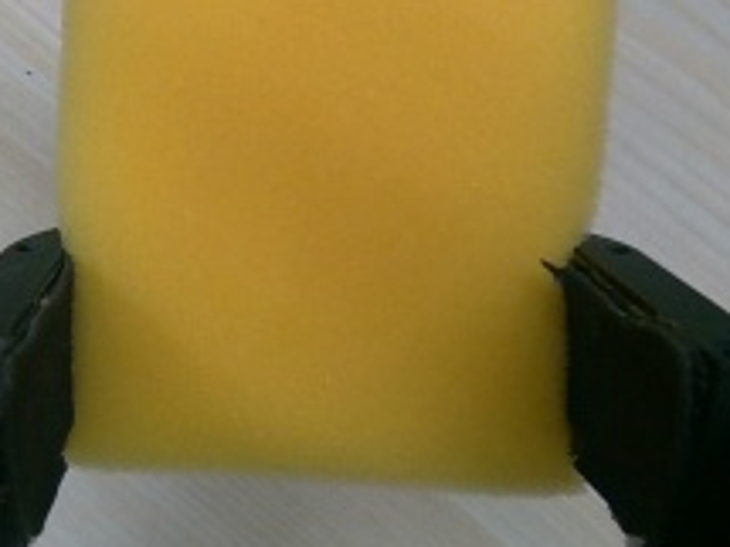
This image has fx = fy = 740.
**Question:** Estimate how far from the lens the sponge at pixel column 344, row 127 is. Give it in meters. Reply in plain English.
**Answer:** The sponge at pixel column 344, row 127 has a depth from the camera of 0.091 m.

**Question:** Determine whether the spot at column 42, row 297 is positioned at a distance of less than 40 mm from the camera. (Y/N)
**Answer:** N.

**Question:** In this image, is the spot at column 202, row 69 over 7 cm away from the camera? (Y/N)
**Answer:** Y.

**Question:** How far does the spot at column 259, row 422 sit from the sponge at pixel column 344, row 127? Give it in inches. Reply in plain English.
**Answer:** Straight-line distance, the sponge at pixel column 344, row 127 to the spot at column 259, row 422: 1.5 in.

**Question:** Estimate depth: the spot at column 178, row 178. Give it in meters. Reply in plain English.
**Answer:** The camera is separated from the spot at column 178, row 178 by 0.089 m.

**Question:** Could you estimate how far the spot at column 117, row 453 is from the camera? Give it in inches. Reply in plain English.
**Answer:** The spot at column 117, row 453 appears at a camera distance of 3.7 in.

